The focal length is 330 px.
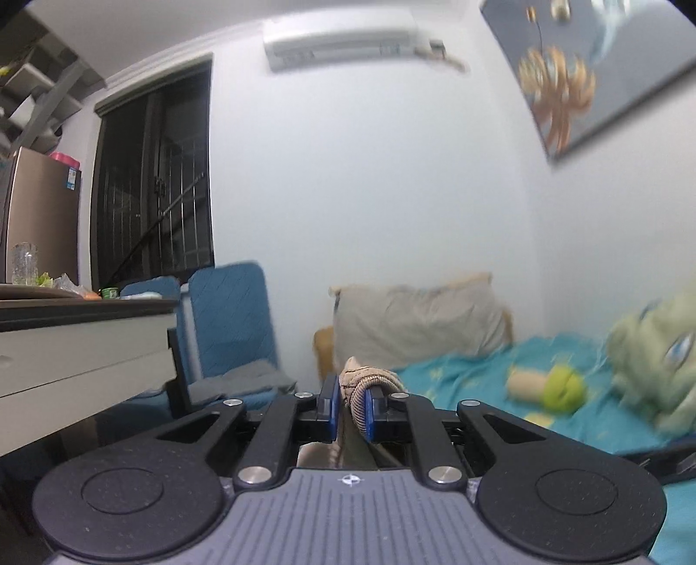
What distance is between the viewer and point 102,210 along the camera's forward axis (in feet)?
5.448

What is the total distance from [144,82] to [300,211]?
1.607 metres

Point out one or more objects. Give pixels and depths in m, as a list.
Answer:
- white desk (79, 347): 0.406 m

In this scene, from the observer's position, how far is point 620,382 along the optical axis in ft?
1.605

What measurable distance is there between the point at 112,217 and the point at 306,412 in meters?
2.300

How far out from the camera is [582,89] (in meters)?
0.769

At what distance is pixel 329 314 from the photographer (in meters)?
1.452

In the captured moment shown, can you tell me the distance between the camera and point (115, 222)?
164.5cm

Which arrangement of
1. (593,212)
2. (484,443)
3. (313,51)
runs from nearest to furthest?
(484,443) → (593,212) → (313,51)

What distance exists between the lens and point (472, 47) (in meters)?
1.451

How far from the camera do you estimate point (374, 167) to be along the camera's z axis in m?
1.473

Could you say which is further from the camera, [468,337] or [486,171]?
[486,171]

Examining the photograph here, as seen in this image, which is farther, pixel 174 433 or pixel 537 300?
pixel 537 300

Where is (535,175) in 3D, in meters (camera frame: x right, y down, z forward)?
(0.893, -0.631, 1.319)

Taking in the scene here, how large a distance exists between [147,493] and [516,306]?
1631 millimetres

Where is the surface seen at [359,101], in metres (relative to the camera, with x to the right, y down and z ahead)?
(0.031, -1.074, 1.480)

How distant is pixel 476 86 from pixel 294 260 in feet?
4.752

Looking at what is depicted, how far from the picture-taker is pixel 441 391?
85.9 cm
